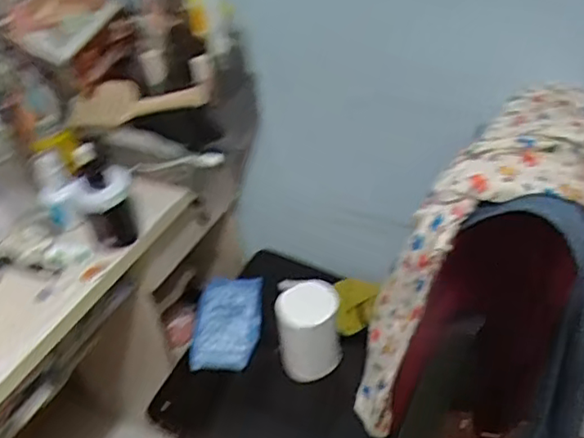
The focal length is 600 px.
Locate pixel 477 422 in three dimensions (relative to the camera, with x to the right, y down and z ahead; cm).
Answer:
(24.9, 27.4, 81.3)

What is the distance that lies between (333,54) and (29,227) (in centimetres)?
50.2

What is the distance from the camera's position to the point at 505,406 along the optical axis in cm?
78.5

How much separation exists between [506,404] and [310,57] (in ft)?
1.763

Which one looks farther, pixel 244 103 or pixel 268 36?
pixel 244 103

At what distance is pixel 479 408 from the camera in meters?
0.796

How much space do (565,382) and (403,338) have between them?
281 mm

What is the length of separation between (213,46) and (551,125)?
0.491 meters

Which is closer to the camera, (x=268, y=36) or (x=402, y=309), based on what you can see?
(x=402, y=309)

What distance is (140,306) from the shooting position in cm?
106.4

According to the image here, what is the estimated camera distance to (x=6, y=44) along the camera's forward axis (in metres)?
0.938

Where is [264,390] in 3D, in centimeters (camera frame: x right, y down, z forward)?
(-4.7, 29.5, 104.0)

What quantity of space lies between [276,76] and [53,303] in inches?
19.42

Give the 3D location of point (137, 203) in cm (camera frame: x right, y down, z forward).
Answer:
(-25.4, -2.5, 99.3)

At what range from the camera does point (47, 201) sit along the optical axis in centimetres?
85.5

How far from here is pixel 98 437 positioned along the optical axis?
1.663 metres

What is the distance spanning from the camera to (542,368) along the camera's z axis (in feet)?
2.465

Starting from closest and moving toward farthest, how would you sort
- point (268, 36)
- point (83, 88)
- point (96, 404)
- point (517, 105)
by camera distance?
point (517, 105) < point (268, 36) < point (83, 88) < point (96, 404)

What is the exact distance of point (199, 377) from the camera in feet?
3.451

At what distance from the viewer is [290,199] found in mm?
1377

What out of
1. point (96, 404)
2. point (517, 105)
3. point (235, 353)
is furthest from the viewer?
point (96, 404)

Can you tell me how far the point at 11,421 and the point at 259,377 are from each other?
1.365 ft

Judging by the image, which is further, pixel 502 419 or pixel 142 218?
pixel 142 218
